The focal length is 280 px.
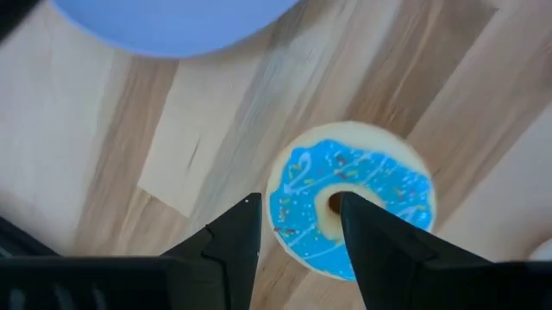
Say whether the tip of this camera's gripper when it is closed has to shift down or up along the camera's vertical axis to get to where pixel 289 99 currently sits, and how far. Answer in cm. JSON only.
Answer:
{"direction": "up", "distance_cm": 5.2}

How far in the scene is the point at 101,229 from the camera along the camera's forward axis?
0.21 metres

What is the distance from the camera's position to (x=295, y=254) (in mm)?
145

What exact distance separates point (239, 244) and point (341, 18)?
4.61 inches

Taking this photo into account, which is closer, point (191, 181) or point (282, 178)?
point (282, 178)

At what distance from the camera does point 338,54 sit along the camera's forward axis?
13.9 centimetres

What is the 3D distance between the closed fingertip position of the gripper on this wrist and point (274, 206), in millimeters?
33

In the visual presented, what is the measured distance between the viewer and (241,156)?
168mm

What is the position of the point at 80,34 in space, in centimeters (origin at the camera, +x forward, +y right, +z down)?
(16.9, -12.1, -7.7)

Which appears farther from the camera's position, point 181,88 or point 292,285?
point 292,285

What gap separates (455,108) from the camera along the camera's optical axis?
0.13 m

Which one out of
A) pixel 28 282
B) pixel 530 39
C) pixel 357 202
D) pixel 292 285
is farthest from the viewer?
pixel 292 285

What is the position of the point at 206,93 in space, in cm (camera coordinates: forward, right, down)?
(16.2, -4.1, -3.8)

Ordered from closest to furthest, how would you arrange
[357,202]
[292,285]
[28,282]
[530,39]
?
[28,282], [357,202], [530,39], [292,285]

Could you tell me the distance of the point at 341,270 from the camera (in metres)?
0.14

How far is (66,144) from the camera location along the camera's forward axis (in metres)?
0.20

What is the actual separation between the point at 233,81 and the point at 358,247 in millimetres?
111

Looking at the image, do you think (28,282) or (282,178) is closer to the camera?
(28,282)

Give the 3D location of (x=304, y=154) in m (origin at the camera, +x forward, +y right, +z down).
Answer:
(0.128, 0.012, -0.002)

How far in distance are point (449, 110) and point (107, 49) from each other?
195 mm

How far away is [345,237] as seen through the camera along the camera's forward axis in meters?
0.10

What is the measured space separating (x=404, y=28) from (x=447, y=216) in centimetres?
10.0

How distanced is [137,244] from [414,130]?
0.20m

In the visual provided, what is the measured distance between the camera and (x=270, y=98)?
153 mm

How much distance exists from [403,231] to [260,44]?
4.59 inches

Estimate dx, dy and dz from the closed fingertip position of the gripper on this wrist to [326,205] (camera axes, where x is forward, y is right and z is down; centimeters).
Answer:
(2.4, 1.3, 0.3)

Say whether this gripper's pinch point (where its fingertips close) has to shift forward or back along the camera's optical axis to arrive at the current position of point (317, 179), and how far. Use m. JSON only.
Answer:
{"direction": "forward", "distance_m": 0.020}
